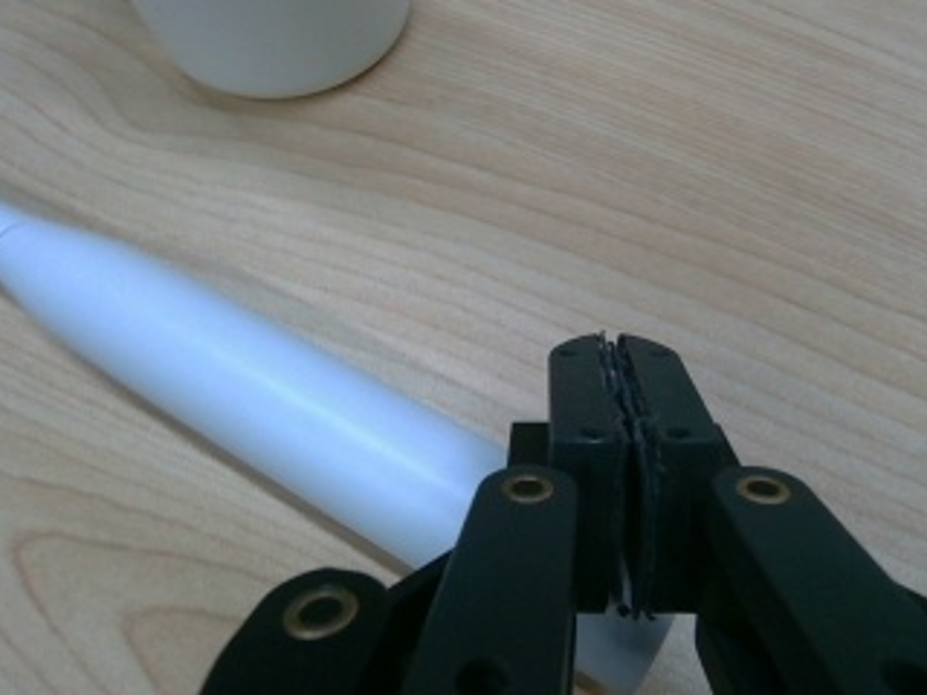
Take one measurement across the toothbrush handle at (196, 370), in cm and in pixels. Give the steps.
Actual size ≈ 2.7 cm
Edges: (171, 419), (234, 301)
Size in pixels = √((234 - 171)² + (419 - 301)²) = 134 px
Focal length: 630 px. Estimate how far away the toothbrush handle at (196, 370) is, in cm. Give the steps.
Distance = focal length × actual size / size in pixels = 630 × 2.7 / 134 = 12.7 cm
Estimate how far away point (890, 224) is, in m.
0.153
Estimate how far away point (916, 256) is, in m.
0.150
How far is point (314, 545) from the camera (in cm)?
11.9
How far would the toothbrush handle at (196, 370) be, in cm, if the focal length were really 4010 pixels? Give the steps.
Distance = focal length × actual size / size in pixels = 4010 × 2.7 / 134 = 80.8 cm
